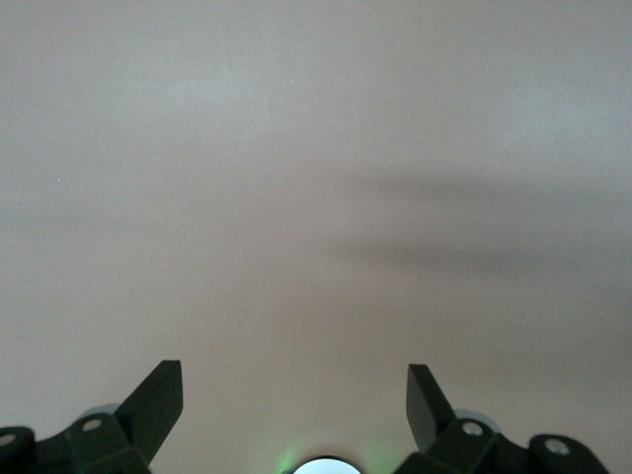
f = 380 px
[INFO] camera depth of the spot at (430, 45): 51 centimeters.
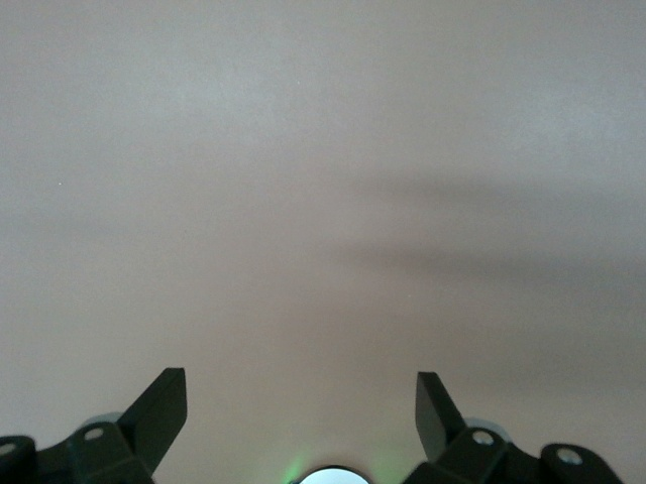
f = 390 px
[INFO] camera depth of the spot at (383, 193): 56 centimeters.
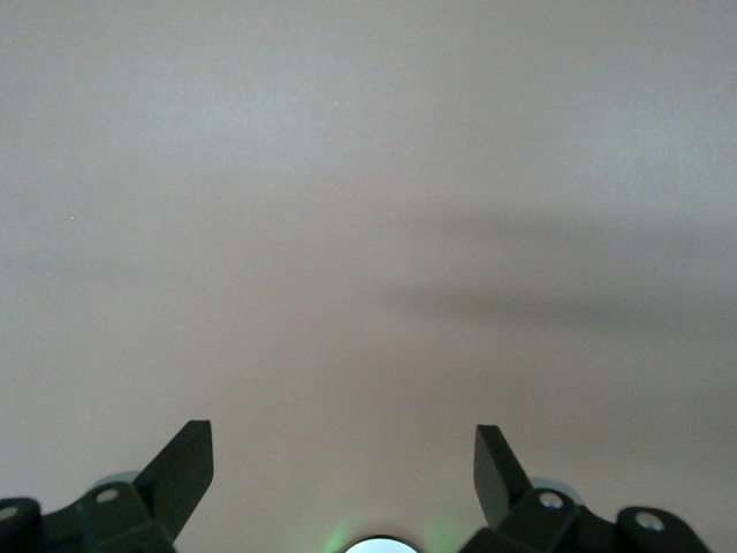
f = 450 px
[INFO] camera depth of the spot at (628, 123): 53 centimeters.
